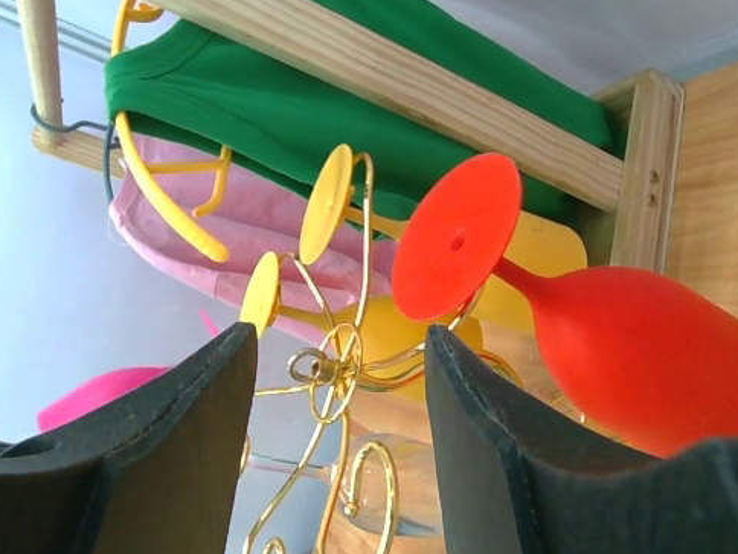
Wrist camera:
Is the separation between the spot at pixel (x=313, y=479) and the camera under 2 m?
Yep.
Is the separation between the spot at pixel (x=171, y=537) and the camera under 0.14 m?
Yep.
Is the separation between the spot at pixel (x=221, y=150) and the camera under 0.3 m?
Nope.
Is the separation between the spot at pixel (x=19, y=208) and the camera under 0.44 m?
Nope.
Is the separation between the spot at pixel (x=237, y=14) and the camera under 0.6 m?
Yep.
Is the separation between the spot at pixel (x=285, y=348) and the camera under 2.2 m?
Yep.
